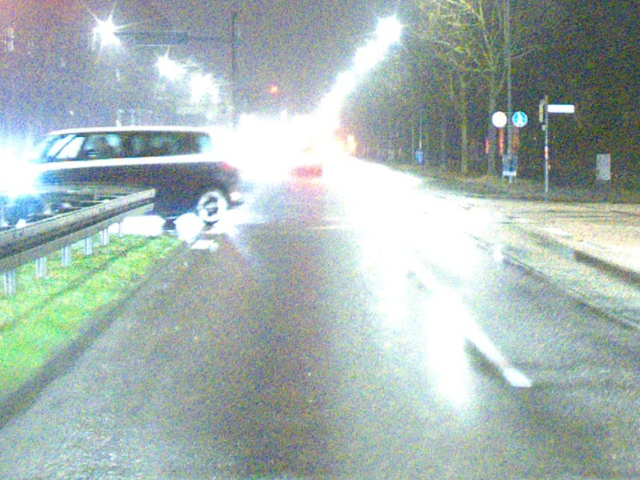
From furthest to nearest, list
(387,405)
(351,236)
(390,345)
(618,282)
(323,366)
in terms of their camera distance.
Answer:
1. (351,236)
2. (618,282)
3. (390,345)
4. (323,366)
5. (387,405)

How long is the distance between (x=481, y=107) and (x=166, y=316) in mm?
42627

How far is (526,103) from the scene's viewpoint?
5245cm

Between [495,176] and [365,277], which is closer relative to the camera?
[365,277]

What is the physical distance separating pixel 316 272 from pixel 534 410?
8068 millimetres

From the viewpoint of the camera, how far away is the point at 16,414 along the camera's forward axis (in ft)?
22.7

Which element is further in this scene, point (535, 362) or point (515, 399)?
point (535, 362)

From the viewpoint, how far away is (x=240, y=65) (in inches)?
1780

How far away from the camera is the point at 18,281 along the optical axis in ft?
35.9

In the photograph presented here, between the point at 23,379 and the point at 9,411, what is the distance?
0.74 metres

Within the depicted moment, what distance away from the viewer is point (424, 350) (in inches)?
380

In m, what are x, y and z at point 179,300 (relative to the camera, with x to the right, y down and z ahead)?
(-1.46, 0.59, 12.69)

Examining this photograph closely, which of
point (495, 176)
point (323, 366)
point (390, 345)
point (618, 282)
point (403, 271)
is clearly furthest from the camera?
point (495, 176)

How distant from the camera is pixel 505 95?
52.6 metres

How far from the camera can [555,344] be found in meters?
10.0

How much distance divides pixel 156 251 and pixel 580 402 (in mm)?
9046

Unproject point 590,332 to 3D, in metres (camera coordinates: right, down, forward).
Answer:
(2.39, 0.78, 10.74)

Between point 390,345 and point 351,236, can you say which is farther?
point 351,236

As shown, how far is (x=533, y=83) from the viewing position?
52.3m

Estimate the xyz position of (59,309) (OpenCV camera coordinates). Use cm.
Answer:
(-215, 54, 1012)

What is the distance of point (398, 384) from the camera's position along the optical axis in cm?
827

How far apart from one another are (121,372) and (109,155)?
576 inches

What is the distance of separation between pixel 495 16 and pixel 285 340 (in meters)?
49.5
